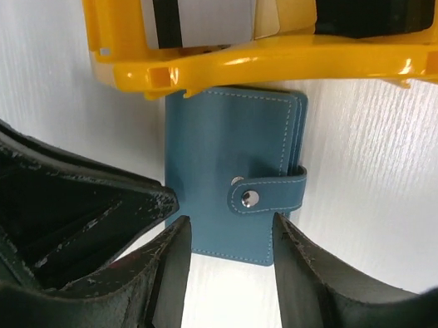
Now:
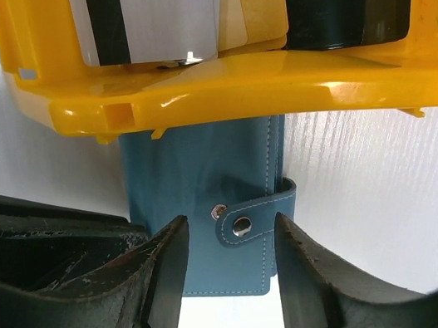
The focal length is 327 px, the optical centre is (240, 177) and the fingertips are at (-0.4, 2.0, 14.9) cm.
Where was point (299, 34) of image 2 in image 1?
[327, 24]
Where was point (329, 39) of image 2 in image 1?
[355, 28]
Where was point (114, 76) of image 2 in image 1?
[169, 56]
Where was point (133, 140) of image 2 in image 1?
[175, 111]
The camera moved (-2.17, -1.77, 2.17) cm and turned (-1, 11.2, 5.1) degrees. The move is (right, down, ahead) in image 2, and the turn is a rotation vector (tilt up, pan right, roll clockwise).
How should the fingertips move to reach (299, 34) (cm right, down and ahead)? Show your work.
Match in image 1: (327, 24)
Lens distortion: small
Without the rotation = (327, 24) rotated by (1, -11.2, -5.1) degrees = (248, 17)
Disparity in x = 248 - 299 = -51 px
Pixels from centre = 248 - 240 = 8 px
Depth = (focal length · move right - pixels from centre · move ahead) / disparity = (327 · (-2.17) - 8 · 2.17) / (-51) = (-709.59 - 17.36) / (-51) = -726.95 / (-51) = 14.3 cm
Right of the camera = (x - centre x) · depth / focal length = (299 - 240) · 14.3 / 327 = 2.6 cm
Down from the camera = (y - centre y) · depth / focal length = (34 - 177) · 14.3 / 327 = -6.3 cm
From the fingertips = (right, down, depth) - fingertips = (2.6, -6.3, 14.3) - (-0.4, 2.0, 14.9) = (3.0, -8.3, -0.6) cm
Between the fingers? no
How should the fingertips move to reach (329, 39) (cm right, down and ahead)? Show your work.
Match in image 1: (355, 28)
Lens distortion: small
Without the rotation = (355, 28) rotated by (1, -11.2, -5.1) degrees = (274, 21)
Disparity in x = 274 - 329 = -55 px
Pixels from centre = 274 - 240 = 34 px
Depth = (focal length · move right - pixels from centre · move ahead) / disparity = (327 · (-2.17) - 34 · 2.17) / (-55) = (-709.59 - 73.78) / (-55) = -783.37 / (-55) = 14.2 cm
Right of the camera = (x - centre x) · depth / focal length = (329 - 240) · 14.2 / 327 = 3.9 cm
Down from the camera = (y - centre y) · depth / focal length = (39 - 177) · 14.2 / 327 = -6.0 cm
From the fingertips = (right, down, depth) - fingertips = (3.9, -6.0, 14.2) - (-0.4, 2.0, 14.9) = (4.3, -8.0, -0.7) cm
Between the fingers? no
